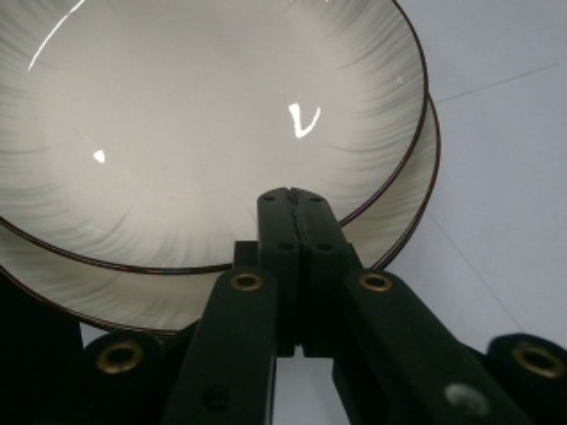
the point at (220, 181) camera range ... 175 millimeters
nearer to lens (the point at (482, 23) / the point at (218, 346)) ... The point at (218, 346)
camera-to-point at (229, 188) distance ... 173 millimeters
distance from camera to the point at (550, 317) ... 152 millimeters
3D dist the point at (293, 247) to the point at (550, 317) ... 125 millimeters
camera-nearest of the point at (293, 247) and the point at (495, 52) ... The point at (293, 247)
straight-line distance the point at (482, 23) to the point at (220, 181) ... 212 millimeters
